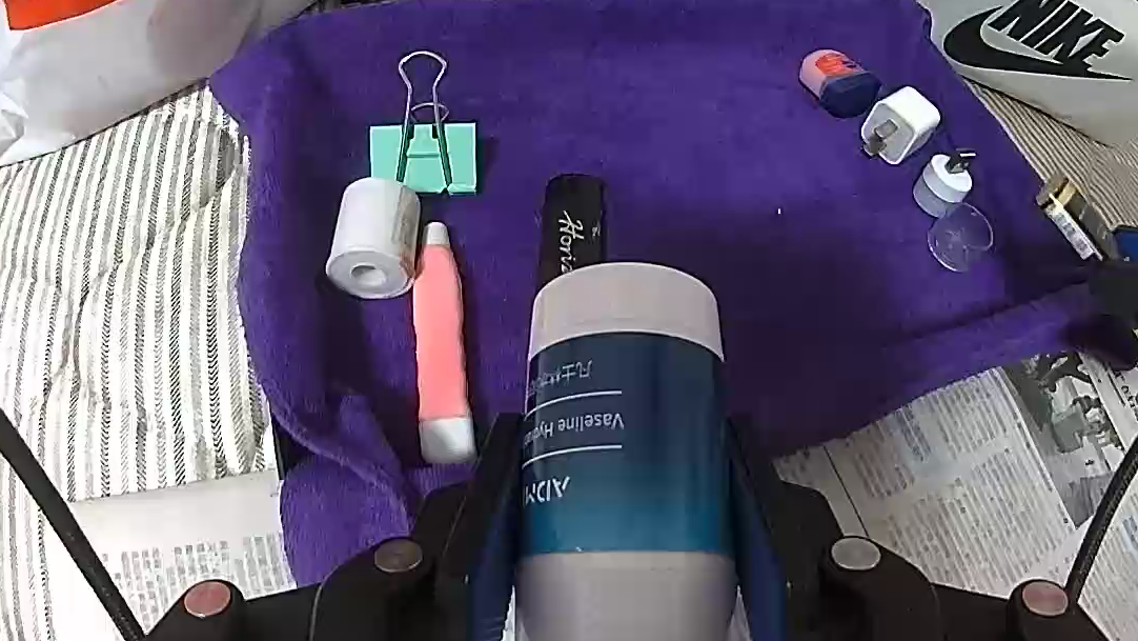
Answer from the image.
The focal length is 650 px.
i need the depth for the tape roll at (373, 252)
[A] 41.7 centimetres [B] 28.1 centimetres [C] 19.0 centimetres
C

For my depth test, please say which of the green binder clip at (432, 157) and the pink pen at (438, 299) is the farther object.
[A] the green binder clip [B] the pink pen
A

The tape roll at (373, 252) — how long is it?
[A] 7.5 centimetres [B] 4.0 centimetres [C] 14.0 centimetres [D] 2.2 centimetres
B

